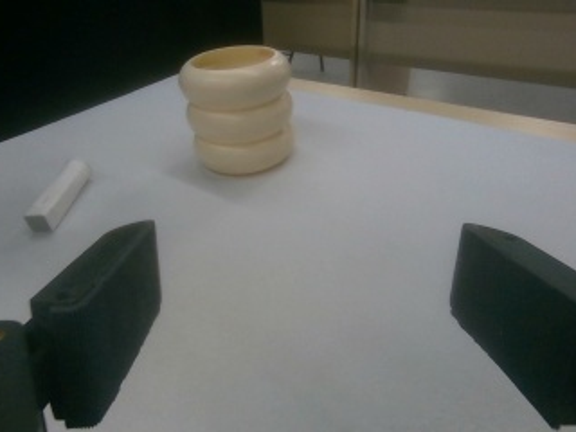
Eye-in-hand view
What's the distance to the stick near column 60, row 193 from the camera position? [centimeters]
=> roughly 33.7 cm
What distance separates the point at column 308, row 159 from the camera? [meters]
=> roughly 0.398 m
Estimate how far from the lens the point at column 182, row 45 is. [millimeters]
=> roughly 943 mm
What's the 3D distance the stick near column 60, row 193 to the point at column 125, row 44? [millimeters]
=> roughly 580 mm
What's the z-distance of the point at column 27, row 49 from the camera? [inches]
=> roughly 24.8 in
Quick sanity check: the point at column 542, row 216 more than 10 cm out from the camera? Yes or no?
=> yes
